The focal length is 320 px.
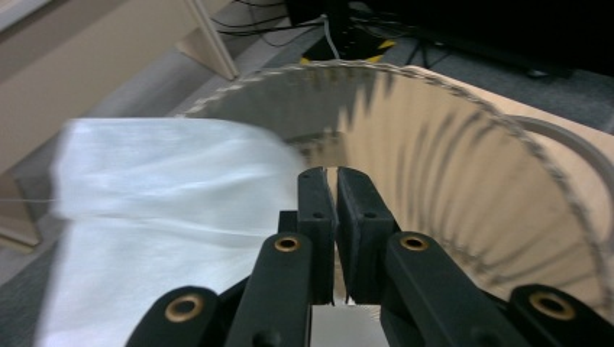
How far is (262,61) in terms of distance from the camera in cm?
169.0

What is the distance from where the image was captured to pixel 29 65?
1059mm

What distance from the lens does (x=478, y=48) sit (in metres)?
1.212

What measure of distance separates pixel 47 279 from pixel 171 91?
41.77 inches

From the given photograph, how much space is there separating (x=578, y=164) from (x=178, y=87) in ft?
5.926

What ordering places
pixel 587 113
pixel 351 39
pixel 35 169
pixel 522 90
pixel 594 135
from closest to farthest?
pixel 594 135, pixel 587 113, pixel 522 90, pixel 351 39, pixel 35 169

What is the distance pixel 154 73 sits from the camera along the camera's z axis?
1907 millimetres

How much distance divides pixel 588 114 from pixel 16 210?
2283mm

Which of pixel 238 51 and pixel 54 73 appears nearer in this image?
pixel 54 73

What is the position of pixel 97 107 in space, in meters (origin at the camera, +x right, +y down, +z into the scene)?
(-1.228, -0.391, 1.834)

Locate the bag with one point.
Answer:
(167, 217)

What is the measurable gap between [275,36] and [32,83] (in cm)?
114.4

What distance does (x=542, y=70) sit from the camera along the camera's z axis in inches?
43.84

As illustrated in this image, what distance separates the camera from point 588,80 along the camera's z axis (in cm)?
109.9

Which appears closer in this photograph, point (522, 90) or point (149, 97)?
point (522, 90)

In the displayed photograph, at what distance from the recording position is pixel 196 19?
54.02 inches

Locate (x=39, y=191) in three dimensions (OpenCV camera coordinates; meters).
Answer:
(-1.315, 0.086, 1.536)

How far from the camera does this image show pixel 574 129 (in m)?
0.380
